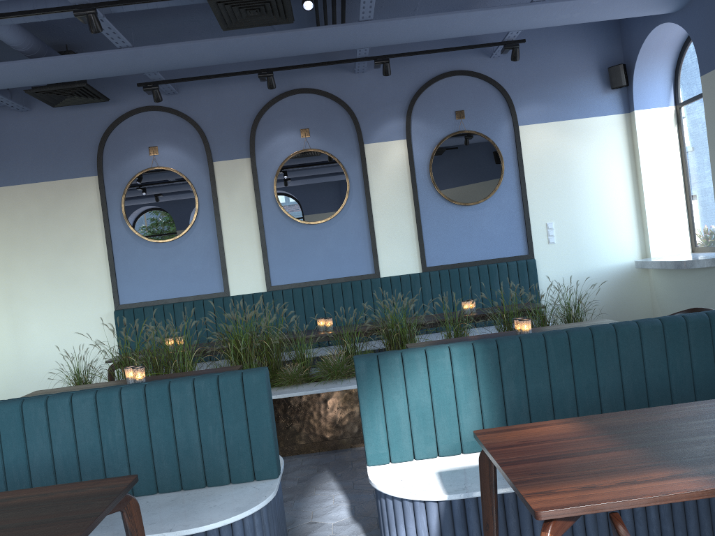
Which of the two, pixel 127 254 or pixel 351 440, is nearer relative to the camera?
pixel 351 440

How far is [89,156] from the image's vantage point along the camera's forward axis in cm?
696

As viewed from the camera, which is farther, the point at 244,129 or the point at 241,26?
the point at 244,129

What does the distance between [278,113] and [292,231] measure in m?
1.34

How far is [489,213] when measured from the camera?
23.3 ft

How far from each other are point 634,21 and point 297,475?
594 cm

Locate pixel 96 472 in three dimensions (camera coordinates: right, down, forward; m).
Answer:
(-1.17, 0.92, 2.77)

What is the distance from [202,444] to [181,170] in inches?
189

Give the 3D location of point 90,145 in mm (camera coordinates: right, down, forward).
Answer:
(-3005, -1379, 6966)

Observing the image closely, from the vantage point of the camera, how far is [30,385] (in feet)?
22.9

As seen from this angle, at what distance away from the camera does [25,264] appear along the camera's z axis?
696 centimetres

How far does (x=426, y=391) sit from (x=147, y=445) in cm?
128

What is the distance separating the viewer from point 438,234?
7.08 m

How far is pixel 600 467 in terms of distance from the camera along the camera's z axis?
66.0 inches

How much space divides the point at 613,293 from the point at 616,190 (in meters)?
1.19

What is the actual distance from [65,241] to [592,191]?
19.7 ft

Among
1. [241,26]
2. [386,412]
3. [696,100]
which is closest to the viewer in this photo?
[386,412]

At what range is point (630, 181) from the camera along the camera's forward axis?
7.13 m

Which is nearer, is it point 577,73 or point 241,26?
point 241,26

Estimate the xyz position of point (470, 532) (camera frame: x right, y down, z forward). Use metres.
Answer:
(0.44, 1.03, 2.41)

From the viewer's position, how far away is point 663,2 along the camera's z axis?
571cm

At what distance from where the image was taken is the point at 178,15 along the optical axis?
5.88 meters

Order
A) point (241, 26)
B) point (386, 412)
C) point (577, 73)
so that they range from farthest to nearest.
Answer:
point (577, 73) > point (241, 26) > point (386, 412)
